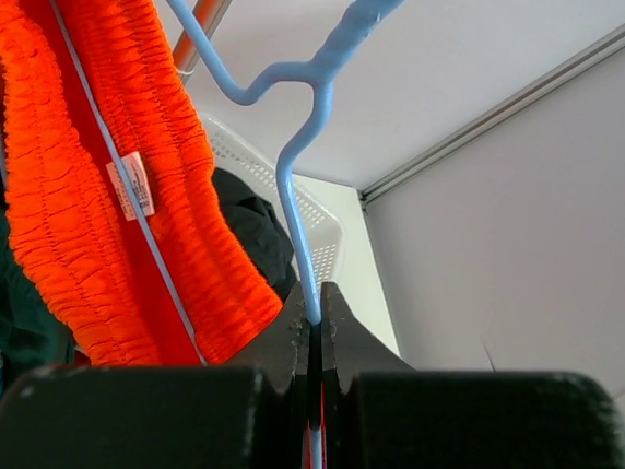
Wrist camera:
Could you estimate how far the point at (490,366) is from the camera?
87.1 centimetres.
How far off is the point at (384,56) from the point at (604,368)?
64.4 centimetres.
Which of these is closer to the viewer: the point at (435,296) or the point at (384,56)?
The point at (384,56).
